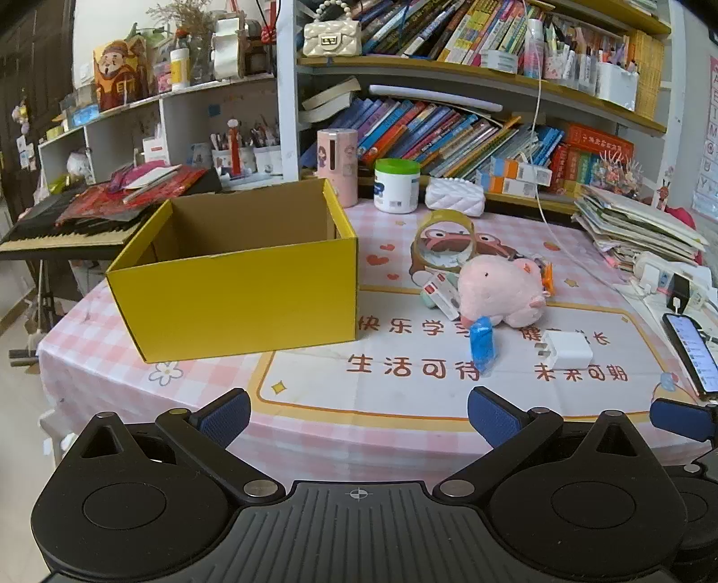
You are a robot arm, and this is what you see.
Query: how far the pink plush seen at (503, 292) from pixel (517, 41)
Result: approx. 65.4 cm
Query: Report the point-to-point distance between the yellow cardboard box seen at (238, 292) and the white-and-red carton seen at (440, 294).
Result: approx. 22.0 cm
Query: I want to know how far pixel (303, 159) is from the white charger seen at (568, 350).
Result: approx. 70.1 cm
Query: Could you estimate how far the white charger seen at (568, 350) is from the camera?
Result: approx. 30.8 cm
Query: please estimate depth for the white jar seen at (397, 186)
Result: approx. 62.1 cm
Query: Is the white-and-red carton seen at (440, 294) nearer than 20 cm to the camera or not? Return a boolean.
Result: false
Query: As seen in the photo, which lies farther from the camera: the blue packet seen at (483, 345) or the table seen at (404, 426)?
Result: the blue packet
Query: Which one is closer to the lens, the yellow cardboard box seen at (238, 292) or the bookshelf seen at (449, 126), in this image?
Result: the yellow cardboard box
